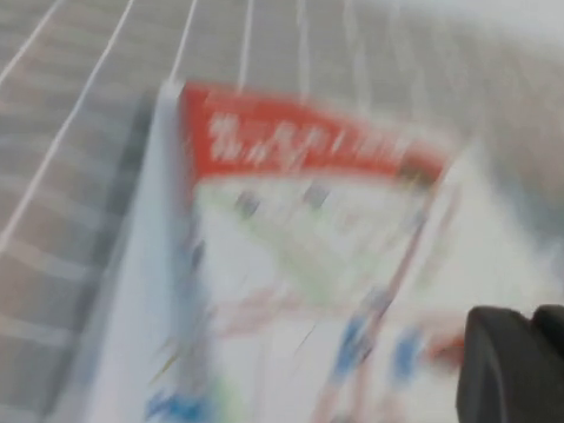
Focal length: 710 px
Between the map book at (x=303, y=270) and pixel (x=400, y=1), the lens is nearest to the map book at (x=303, y=270).
In the real scene, the map book at (x=303, y=270) and pixel (x=430, y=204) are separated by 0.105 m, point to point.
For pixel (x=338, y=100) versus pixel (x=515, y=54), the deeper object is pixel (x=515, y=54).
Pixel (x=54, y=375) has a depth from the camera of 0.270 m.
Pixel (x=370, y=154) is at a depth of 0.407 m.
Straight-line distance, pixel (x=400, y=1) to pixel (x=515, y=54): 0.127 m.
Looking through the camera, pixel (x=430, y=204) is about 0.385 m away.
